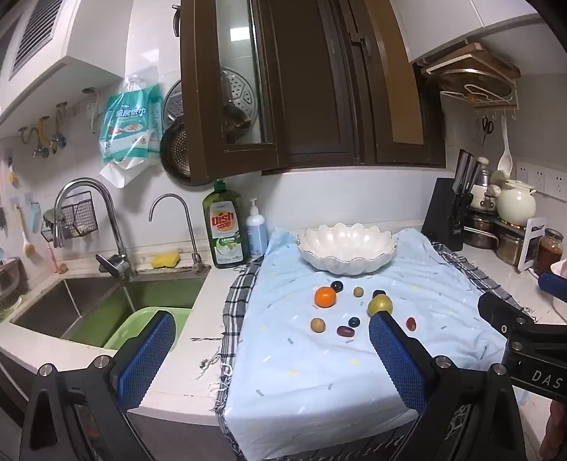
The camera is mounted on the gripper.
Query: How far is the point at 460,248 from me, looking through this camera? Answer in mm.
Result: 633 millimetres.
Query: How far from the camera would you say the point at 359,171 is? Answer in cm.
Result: 73.4 centimetres.
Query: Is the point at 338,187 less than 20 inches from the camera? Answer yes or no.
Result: No.
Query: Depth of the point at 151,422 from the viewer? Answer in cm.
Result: 23.3 centimetres.
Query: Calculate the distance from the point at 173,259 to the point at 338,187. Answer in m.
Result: 0.596 metres.
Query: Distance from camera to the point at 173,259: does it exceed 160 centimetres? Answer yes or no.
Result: No.
